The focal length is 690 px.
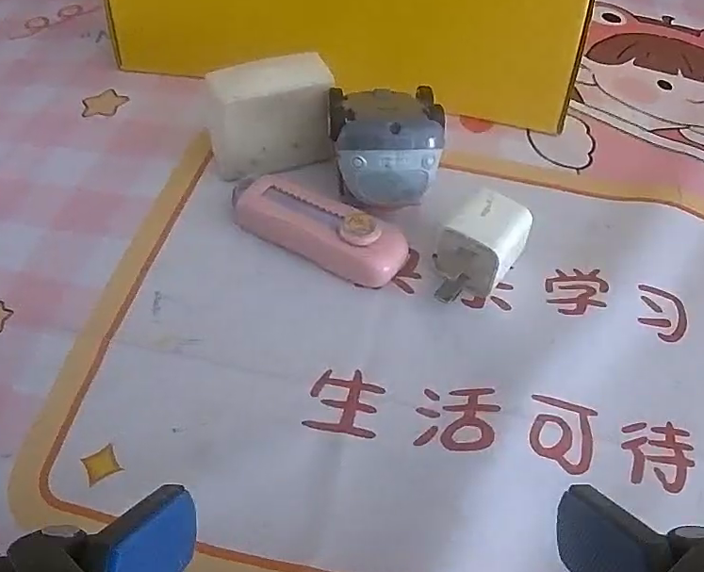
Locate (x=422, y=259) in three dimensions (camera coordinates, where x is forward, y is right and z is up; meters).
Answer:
(0.274, 0.027, 0.010)

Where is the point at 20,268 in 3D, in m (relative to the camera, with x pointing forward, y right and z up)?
(0.269, -0.137, 0.009)

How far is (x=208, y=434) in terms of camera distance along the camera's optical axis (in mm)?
221

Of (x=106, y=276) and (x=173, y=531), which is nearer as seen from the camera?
(x=173, y=531)

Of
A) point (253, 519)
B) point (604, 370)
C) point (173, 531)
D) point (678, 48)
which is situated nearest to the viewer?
point (173, 531)

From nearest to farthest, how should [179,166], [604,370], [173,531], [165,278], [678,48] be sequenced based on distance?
[173,531] → [604,370] → [165,278] → [179,166] → [678,48]

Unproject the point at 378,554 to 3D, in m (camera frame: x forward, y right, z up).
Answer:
(0.196, 0.007, -0.078)

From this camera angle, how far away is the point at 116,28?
34.4cm

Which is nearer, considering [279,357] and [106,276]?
[279,357]

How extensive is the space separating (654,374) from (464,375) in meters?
0.072

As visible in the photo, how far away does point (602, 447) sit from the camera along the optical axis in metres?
0.220

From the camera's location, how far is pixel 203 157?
1.031 ft

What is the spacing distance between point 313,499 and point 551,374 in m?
0.094

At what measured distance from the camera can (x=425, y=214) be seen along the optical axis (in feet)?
0.954

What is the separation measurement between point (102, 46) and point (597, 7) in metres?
0.325

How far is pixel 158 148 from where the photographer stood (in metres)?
0.319

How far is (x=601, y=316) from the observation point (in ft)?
0.840

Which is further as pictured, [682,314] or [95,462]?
[682,314]

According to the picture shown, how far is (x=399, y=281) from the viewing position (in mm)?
266

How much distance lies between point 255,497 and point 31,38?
1.126 feet

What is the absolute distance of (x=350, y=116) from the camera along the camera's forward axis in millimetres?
258

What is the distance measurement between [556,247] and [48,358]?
20.2 cm

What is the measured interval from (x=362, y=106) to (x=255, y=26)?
0.313ft
